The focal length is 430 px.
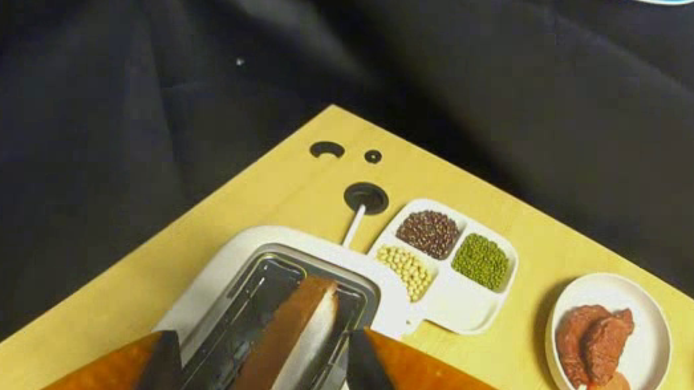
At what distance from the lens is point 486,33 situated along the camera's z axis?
51.6 cm

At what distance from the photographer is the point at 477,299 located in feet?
1.45

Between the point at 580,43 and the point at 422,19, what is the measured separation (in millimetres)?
220

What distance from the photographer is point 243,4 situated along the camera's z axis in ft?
2.12

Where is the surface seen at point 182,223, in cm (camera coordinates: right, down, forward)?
(-18.2, 3.9, 46.1)

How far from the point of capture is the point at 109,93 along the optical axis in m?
0.66

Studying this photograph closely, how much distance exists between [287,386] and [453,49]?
528 mm

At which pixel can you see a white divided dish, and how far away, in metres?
[450, 268], 0.464 metres

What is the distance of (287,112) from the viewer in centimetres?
79.9

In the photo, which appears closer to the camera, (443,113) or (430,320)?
(430,320)

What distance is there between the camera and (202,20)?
69.0 centimetres

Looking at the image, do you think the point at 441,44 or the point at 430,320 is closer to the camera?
the point at 430,320

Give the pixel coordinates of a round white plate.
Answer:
(649, 345)

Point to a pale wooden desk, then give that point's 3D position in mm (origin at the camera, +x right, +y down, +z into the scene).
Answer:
(258, 203), at (-104, 12, 504)

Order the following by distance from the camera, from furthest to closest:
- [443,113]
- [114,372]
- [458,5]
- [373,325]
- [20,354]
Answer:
[443,113] > [458,5] > [20,354] > [373,325] > [114,372]

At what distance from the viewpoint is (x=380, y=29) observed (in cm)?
59.4

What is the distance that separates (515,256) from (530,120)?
21.9 centimetres

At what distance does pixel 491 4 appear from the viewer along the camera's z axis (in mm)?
484

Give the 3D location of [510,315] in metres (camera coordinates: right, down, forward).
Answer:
(0.188, 0.155, 0.453)

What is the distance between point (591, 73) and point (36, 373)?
718 millimetres
